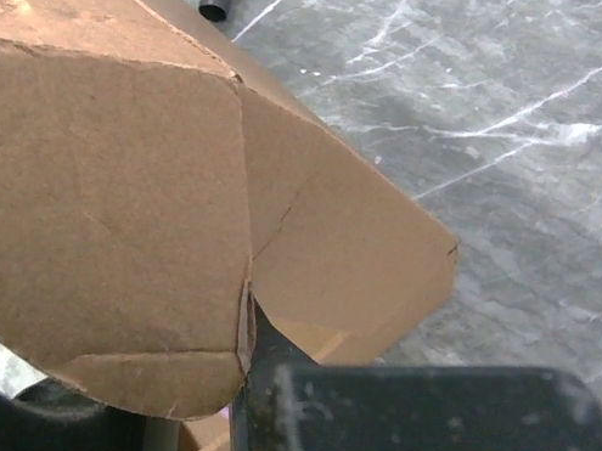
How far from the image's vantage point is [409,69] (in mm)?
363

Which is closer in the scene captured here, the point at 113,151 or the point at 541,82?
the point at 113,151

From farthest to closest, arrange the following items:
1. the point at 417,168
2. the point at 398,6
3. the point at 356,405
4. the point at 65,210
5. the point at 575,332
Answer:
the point at 398,6, the point at 417,168, the point at 575,332, the point at 65,210, the point at 356,405

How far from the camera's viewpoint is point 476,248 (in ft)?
1.006

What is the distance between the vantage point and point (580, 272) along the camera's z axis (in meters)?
0.290

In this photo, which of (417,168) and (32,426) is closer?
(32,426)

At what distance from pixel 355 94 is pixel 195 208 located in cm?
31.1

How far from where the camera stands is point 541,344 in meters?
0.281

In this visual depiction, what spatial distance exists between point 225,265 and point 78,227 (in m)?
0.022

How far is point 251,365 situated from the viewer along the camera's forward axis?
85mm

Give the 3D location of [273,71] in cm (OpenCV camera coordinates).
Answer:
(-2.2, -11.4, 39.1)

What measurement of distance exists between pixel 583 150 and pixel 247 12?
0.259 meters

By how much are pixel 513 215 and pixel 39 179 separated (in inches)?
11.47

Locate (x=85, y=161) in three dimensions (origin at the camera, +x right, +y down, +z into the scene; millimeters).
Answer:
(-26, -8, 60)

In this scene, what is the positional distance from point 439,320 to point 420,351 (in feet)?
0.066

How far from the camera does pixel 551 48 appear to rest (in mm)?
343

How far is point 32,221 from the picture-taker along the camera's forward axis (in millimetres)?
57

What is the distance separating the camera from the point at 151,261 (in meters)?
0.068

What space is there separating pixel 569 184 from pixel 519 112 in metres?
0.053

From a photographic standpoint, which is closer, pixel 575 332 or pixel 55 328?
pixel 55 328

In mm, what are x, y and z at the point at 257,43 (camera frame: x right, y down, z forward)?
(-35, -140, 406)

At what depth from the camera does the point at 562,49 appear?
341 millimetres

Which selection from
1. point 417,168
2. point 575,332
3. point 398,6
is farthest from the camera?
point 398,6
